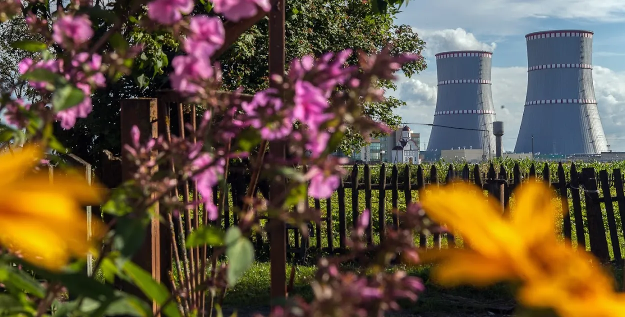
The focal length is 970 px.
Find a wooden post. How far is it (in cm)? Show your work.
Position in the image: (147, 132)
Endpoints: (135, 100), (154, 311)
Span in pixels = √((154 - 135)² + (311 - 100)²) = 212 px
Real span ≈ 90.0 cm
Depth = focal length · real span / span in pixels = 970 · 90.0 / 212 = 411.8 cm
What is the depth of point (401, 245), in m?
2.69
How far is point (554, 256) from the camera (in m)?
2.49
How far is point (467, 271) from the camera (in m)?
2.48
